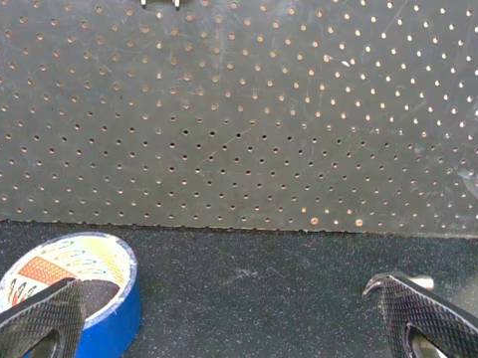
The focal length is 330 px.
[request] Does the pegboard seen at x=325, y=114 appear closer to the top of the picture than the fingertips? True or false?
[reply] True.
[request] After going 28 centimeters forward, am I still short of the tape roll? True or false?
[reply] False.
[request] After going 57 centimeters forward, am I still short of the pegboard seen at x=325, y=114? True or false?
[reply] False.
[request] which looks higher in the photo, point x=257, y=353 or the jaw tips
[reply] The jaw tips.
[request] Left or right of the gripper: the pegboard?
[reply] Right.
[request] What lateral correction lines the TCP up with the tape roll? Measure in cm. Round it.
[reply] 12 centimeters left.
